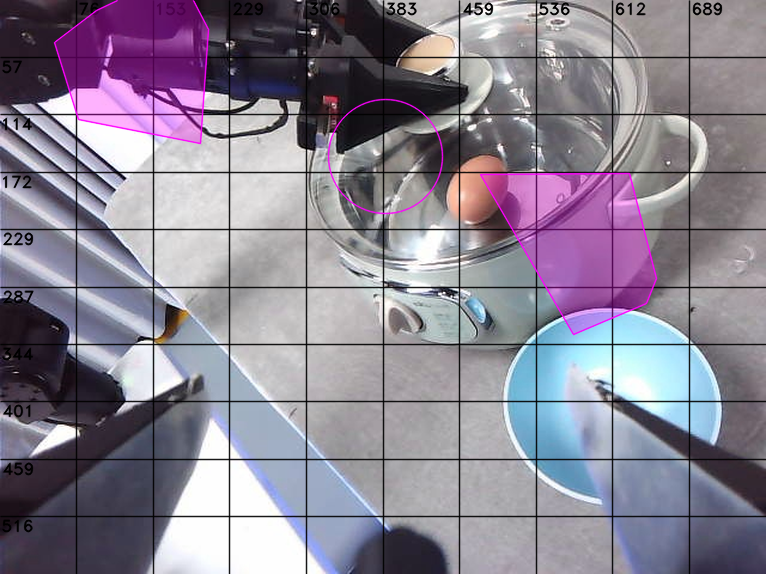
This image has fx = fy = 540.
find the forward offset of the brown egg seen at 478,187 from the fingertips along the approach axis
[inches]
11.3 inches
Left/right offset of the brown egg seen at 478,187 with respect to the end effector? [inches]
Right by 2.6 inches
